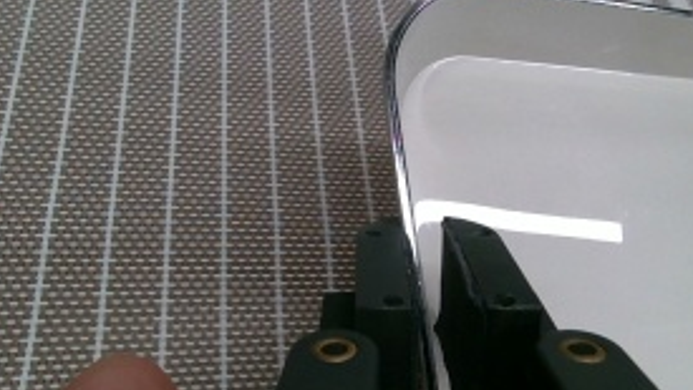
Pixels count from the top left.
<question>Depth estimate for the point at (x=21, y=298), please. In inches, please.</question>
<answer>4.6 in.</answer>
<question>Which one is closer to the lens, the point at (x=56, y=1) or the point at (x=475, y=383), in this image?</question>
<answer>The point at (x=475, y=383).</answer>
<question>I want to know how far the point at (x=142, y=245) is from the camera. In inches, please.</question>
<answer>5.1 in.</answer>
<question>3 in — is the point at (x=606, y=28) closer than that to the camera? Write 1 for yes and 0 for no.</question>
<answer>0</answer>
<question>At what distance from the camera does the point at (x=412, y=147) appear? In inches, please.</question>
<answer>5.6 in.</answer>
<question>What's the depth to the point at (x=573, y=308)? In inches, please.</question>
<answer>5.1 in.</answer>
